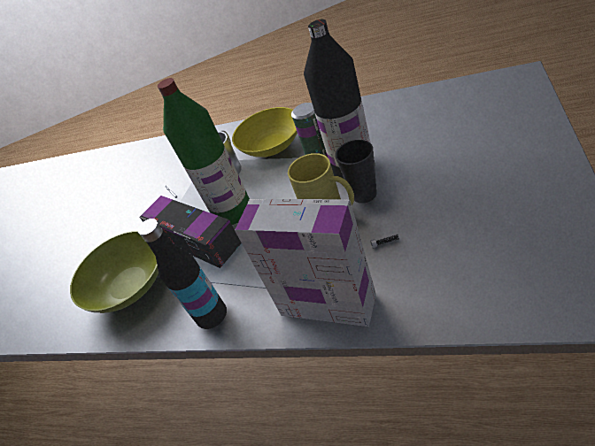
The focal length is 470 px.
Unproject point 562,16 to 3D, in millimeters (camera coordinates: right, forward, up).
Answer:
(1288, 2385, 1008)

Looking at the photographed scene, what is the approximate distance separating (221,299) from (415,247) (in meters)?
0.341

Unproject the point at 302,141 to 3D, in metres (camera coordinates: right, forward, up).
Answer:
(0.009, 0.964, 0.168)

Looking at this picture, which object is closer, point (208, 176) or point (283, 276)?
point (283, 276)

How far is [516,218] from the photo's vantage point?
78.5 centimetres

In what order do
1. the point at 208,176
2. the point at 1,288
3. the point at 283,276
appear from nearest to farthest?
the point at 283,276, the point at 208,176, the point at 1,288

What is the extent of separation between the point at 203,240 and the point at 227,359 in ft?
2.706

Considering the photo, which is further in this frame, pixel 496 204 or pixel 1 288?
pixel 1 288

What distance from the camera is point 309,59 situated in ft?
2.617

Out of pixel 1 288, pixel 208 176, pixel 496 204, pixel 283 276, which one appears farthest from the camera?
pixel 1 288

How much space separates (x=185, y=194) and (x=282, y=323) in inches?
17.89

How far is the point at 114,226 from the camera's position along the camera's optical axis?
1.072 meters

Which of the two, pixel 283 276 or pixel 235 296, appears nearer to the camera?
pixel 283 276

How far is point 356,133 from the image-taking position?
0.875 m

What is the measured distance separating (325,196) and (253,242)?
9.60 inches

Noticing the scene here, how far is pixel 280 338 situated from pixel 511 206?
0.439 metres

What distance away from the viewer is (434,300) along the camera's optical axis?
0.721 m

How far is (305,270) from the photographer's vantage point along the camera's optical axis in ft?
2.139

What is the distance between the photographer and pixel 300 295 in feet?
2.317

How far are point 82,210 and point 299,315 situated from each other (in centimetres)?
70.5

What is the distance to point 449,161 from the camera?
3.006 ft

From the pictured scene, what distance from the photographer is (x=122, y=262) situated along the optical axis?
0.959m

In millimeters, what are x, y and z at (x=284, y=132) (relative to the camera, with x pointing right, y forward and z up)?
(-32, 1127, 218)
